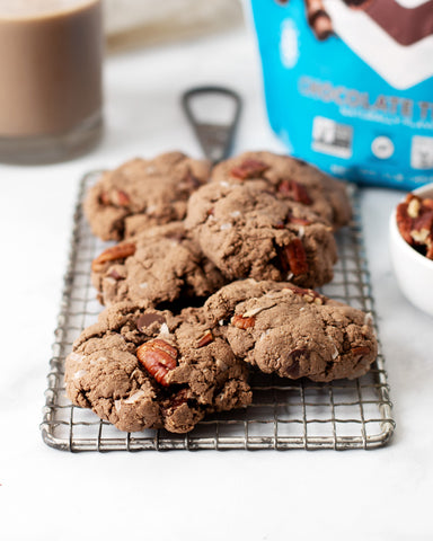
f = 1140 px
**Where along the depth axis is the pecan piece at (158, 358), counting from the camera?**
Approx. 457 mm

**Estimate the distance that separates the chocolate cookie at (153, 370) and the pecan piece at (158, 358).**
Approx. 5 mm

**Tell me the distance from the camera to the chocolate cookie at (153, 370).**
Approx. 455 mm

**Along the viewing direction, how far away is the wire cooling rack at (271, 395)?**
Approx. 475 mm

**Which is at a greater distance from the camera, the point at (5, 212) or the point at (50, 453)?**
The point at (5, 212)

